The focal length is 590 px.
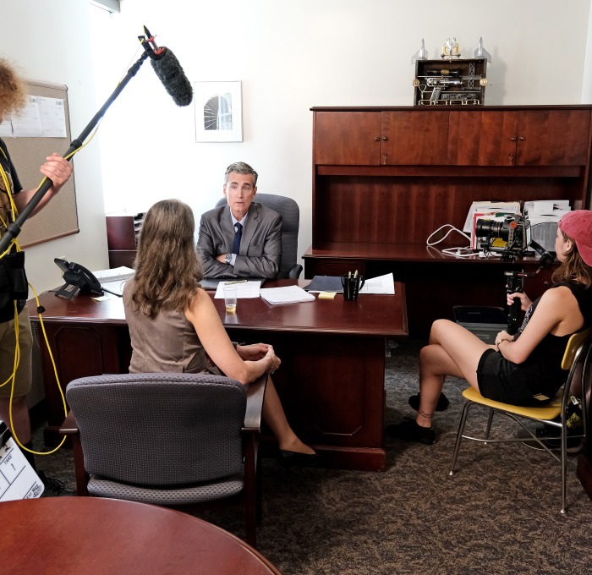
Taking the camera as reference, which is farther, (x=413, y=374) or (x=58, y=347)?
(x=413, y=374)

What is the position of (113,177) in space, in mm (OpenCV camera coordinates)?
(-1475, -886, 4750)

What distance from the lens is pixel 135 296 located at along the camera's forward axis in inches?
76.1

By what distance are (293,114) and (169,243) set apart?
9.25 feet

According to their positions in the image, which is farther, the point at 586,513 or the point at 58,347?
the point at 58,347

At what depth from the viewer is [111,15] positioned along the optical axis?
14.7ft

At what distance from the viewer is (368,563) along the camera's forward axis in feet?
6.68

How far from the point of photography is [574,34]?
4.05 m

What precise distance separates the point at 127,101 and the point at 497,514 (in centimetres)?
393

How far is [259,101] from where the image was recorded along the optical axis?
176 inches

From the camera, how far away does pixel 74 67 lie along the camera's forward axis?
3.51 m

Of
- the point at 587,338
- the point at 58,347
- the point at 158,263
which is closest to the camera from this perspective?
the point at 158,263

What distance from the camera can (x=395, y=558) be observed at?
81.1 inches

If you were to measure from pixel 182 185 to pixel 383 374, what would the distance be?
109 inches

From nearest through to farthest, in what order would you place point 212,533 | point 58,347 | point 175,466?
point 212,533 → point 175,466 → point 58,347

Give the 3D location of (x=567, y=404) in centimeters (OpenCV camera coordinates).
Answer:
(107, 46, 231)

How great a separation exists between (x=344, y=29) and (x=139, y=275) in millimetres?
3071

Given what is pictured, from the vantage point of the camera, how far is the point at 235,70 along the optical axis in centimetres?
443

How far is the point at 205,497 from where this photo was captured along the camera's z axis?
1663mm

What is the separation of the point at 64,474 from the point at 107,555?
1806 mm

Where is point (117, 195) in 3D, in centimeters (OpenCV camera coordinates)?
(-146, -75, 479)

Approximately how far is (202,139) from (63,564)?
13.1 feet
